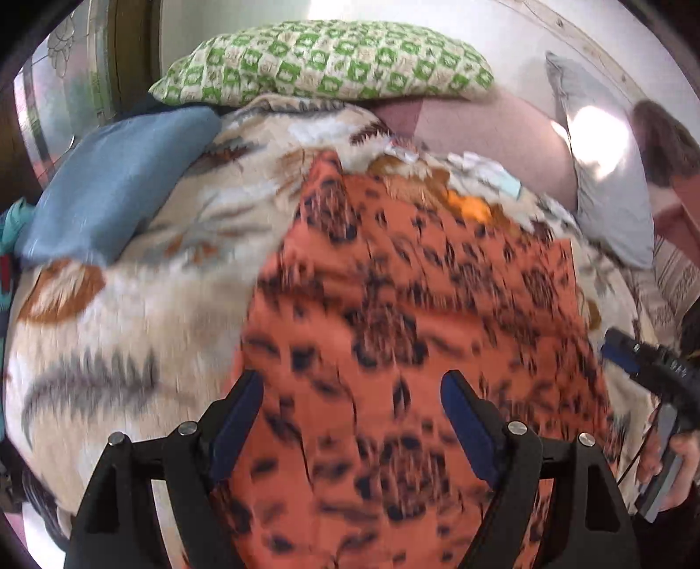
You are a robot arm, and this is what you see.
**So how far is the surface at (x=567, y=183) from the surface at (x=361, y=520)?
(A) 111 cm (B) 75 cm (C) 163 cm**
(B) 75 cm

**Can you tell how far the surface at (x=183, y=214) is from the camera?
(A) 27 cm (B) 12 cm (C) 6 cm (D) 59 cm**
(A) 27 cm

**Give the depth of the surface at (x=361, y=520) relative to the camera.
(A) 3 cm (B) 14 cm (C) 7 cm**
(B) 14 cm

**distance camera the surface at (x=567, y=183)
(A) 71 cm (B) 47 cm**
(B) 47 cm

**Checking: how far is the surface at (x=139, y=382) from the surface at (x=420, y=414)?
(A) 42 cm (B) 23 cm**
(B) 23 cm

**please estimate depth for the surface at (x=139, y=382)
(A) 27 cm (B) 16 cm**
(B) 16 cm

**Find the distance between the surface at (x=430, y=527) and the camera.
(A) 34 cm (B) 22 cm (C) 9 cm (D) 14 cm**
(D) 14 cm

